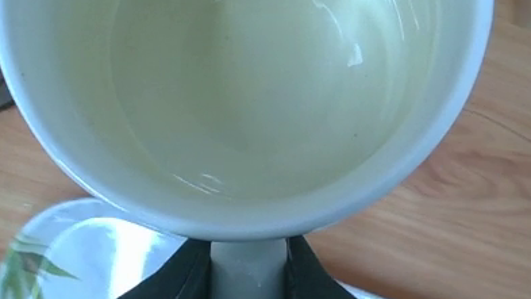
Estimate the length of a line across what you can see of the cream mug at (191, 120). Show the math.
Real size: about 7.5 cm
Opposite edges: (26, 120), (454, 120)
Size in pixels = 454 - 26 = 428 px
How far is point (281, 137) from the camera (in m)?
0.138
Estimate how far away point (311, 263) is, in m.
0.113
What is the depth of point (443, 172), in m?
0.255
